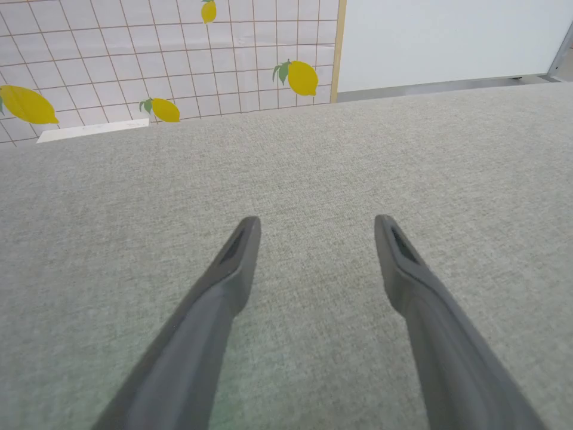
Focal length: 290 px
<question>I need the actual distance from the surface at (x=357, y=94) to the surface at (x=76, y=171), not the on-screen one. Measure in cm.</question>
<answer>~98.5 centimeters</answer>
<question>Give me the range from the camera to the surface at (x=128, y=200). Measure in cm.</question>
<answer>~15.0 centimeters</answer>
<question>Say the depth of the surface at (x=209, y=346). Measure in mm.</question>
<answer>~70 millimeters</answer>
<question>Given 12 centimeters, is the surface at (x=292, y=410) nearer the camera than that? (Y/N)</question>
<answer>Y</answer>
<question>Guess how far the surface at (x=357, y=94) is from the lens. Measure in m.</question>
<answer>~0.992 meters</answer>
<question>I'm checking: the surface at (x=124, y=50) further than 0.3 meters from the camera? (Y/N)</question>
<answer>Y</answer>
